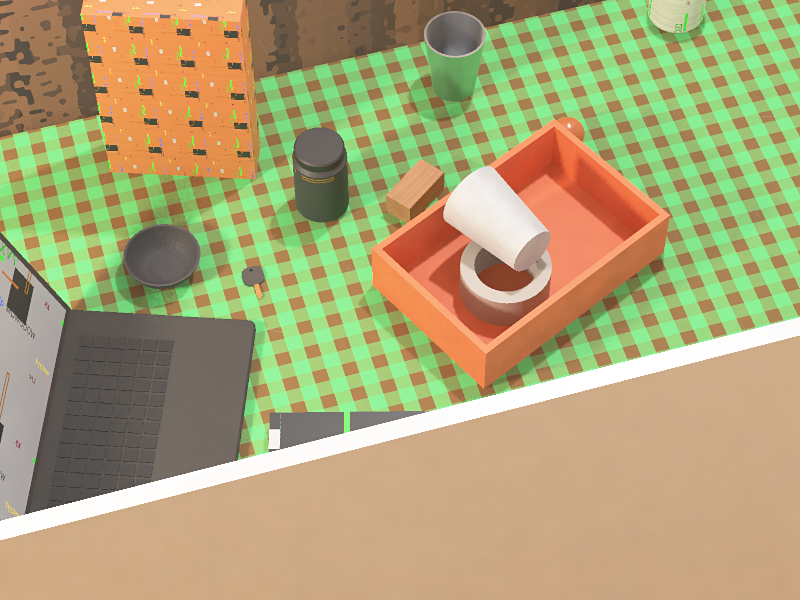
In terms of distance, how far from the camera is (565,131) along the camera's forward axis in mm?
2605

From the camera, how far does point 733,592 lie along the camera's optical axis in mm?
2556

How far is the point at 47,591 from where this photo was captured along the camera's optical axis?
6.796 feet

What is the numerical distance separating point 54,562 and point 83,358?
49.8 centimetres

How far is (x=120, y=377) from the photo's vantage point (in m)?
2.477

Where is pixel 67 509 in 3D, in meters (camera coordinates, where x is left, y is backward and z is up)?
(0.313, -1.986, -0.197)

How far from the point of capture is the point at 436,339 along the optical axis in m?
2.507

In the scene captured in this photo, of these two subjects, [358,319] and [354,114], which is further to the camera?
[354,114]

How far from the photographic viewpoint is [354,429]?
242.1cm

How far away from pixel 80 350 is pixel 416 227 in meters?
0.425

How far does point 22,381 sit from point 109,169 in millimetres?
375

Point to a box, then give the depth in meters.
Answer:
(174,86), 2.520 meters

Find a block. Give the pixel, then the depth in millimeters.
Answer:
(415,191), 2604 millimeters

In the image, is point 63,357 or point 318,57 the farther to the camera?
point 318,57

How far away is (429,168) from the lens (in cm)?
262.4

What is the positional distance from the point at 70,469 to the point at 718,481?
0.731 m

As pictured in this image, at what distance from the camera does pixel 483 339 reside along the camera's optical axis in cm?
251.6

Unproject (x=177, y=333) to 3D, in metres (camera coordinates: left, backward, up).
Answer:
(0.265, -2.512, -0.040)

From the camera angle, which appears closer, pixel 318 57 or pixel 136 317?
pixel 136 317
